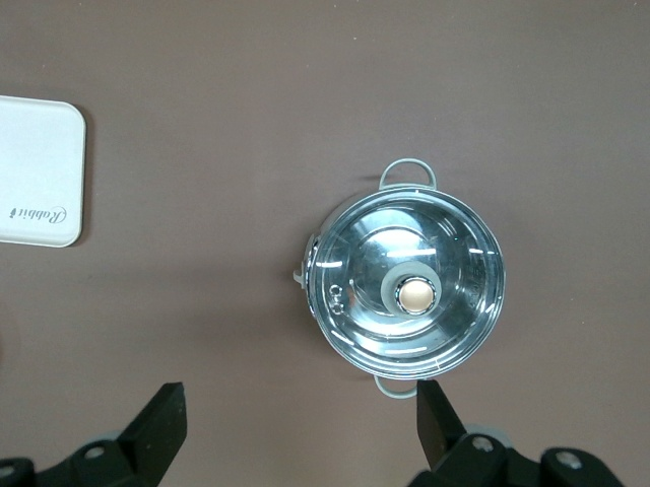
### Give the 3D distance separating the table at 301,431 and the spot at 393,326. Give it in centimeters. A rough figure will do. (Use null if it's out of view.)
roughly 24 cm

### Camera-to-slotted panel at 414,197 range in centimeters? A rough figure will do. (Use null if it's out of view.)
null

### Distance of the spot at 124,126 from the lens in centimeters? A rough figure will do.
The spot at 124,126 sits about 60 cm away.

